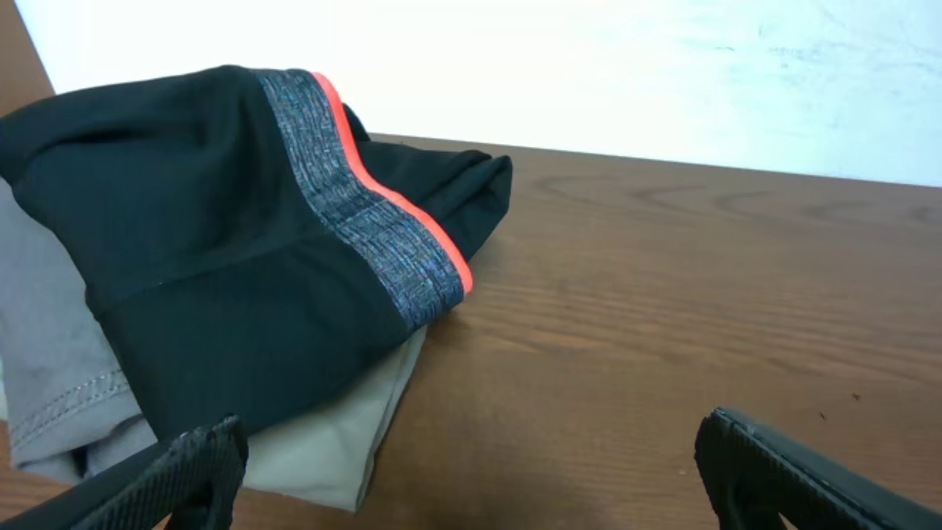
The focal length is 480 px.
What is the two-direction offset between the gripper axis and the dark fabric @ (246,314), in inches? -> Left by 3.6in, down by 1.2in
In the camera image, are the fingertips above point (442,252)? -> No
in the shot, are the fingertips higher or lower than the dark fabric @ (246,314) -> Lower
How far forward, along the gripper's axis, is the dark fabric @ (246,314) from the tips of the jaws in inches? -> About 3.6in
